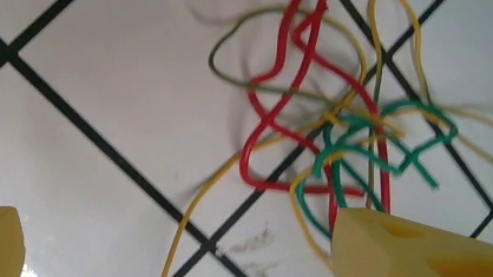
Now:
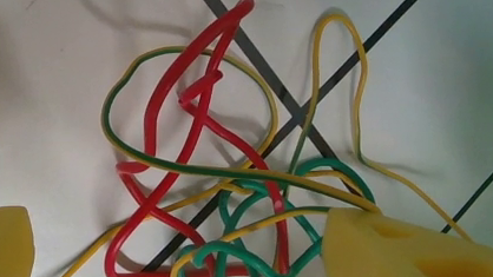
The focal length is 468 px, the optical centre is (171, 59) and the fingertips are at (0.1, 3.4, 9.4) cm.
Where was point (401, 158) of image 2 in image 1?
[468, 99]
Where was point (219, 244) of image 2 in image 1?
[337, 148]
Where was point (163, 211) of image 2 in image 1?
[283, 128]
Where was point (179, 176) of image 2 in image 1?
[293, 103]
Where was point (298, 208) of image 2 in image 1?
[390, 133]
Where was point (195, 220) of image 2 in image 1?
[309, 137]
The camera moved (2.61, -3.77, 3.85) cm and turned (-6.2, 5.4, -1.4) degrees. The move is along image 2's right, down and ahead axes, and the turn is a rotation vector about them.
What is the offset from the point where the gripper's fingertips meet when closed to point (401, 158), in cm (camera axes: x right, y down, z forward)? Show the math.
Match in image 1: (468, 99)
Lens distortion: small
Without the rotation = (468, 99) rotated by (6.2, -5.4, 1.4) degrees = (408, 54)
Shift in y = 54 - 158 = -104 px
Pixels from centre = 54 - 59 = -5 px
Depth = (focal length · move down - pixels from centre · move ahead) / shift = (468 · (-3.77) - (-5) · 3.85) / (-104) = (-1764.36 - (-19.25)) / (-104) = -1745.11 / (-104) = 16.8 cm
Right of the camera = (x - centre x) · depth / focal length = (401 - 171) · 16.8 / 468 = 8.3 cm
Down from the camera = (y - centre y) · depth / focal length = (158 - 59) · 16.8 / 468 = 3.6 cm
Offset = (right, down, depth) - fingertips = (8.3, 3.6, 16.8) - (0.1, 3.4, 9.4) = (8.2, 0.2, 7.4) cm
Is that point where the fingertips would close? no
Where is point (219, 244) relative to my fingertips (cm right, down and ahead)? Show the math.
Match in image 1: (337, 148)
Lens distortion: small
Without the rotation = (337, 148) rotated by (6.2, -5.4, 1.4) degrees = (285, 98)
Shift in y = 98 - 244 = -146 px
Pixels from centre = 98 - 59 = 39 px
Depth = (focal length · move down - pixels from centre · move ahead) / shift = (468 · (-3.77) - 39 · 3.85) / (-146) = (-1764.36 - 150.15) / (-146) = -1914.51 / (-146) = 13.1 cm
Right of the camera = (x - centre x) · depth / focal length = (219 - 171) · 13.1 / 468 = 1.3 cm
Down from the camera = (y - centre y) · depth / focal length = (244 - 59) · 13.1 / 468 = 5.2 cm
Offset = (right, down, depth) - fingertips = (1.3, 5.2, 13.1) - (0.1, 3.4, 9.4) = (1.2, 1.8, 3.7) cm
Is that point where the fingertips would close? no
